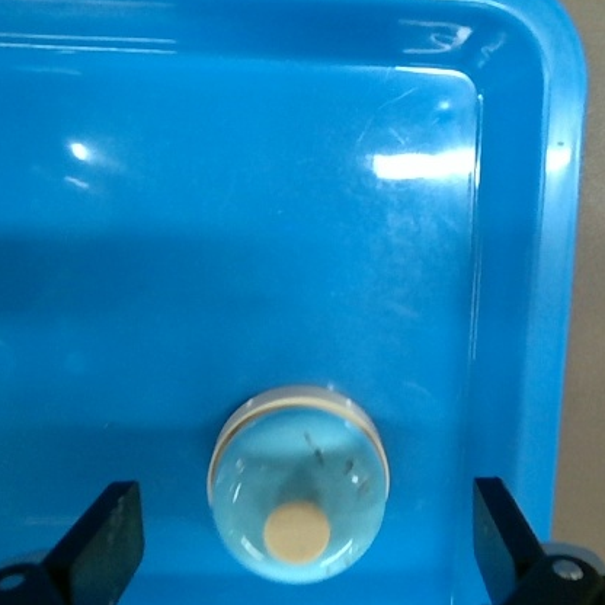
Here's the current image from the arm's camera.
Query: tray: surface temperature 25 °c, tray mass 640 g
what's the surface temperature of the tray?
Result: the tray's surface temperature is 25 °c.
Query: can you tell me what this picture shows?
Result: a shiny blue tray holding a pale blue dome-shaped object with a tan knob and rim, with two black gripper fingers at the bottom edge.
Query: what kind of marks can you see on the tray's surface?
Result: light scratches and scuffs
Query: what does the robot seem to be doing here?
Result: reaching down to grasp something
